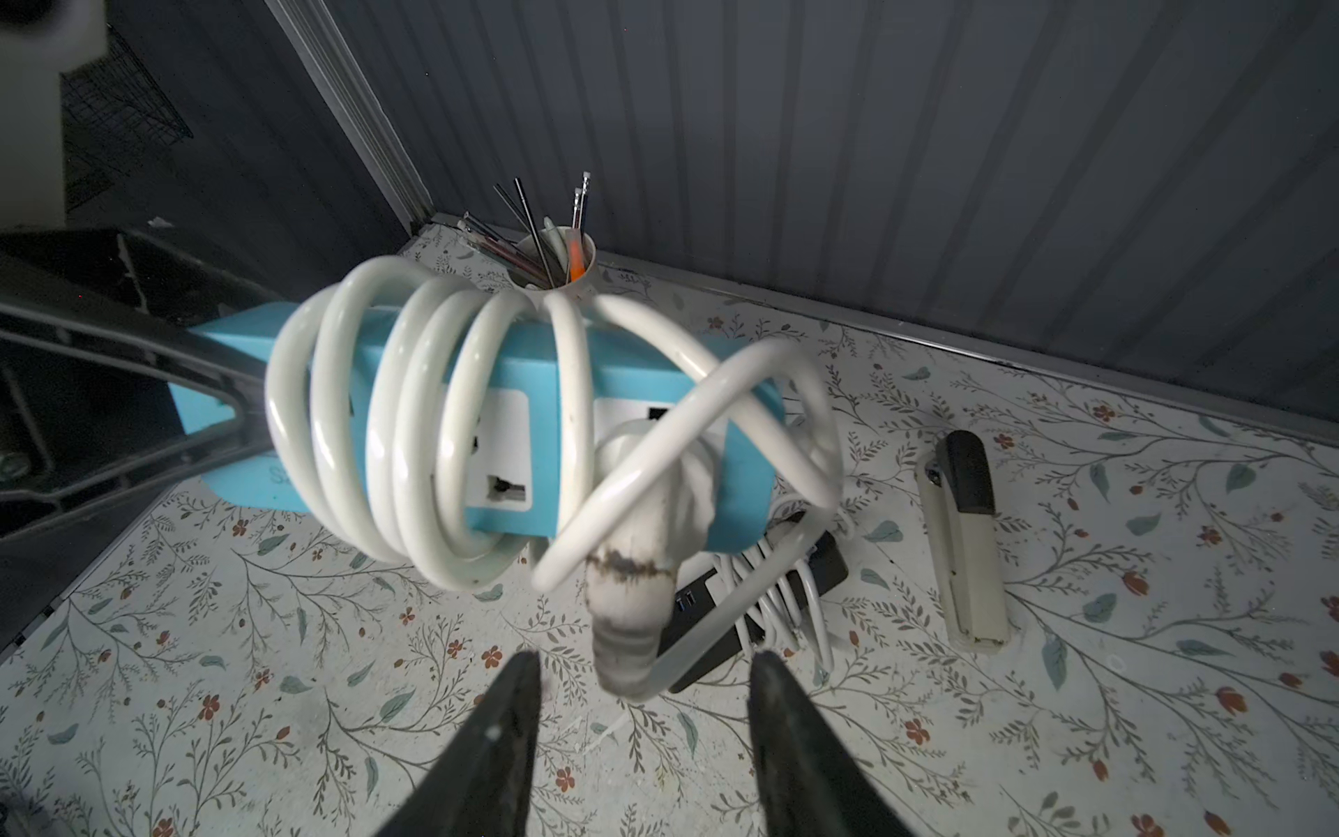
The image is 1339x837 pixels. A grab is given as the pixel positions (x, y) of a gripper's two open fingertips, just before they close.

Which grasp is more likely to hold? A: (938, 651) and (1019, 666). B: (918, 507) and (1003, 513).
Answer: B

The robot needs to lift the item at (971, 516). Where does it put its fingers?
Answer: [[921, 507], [1000, 543]]

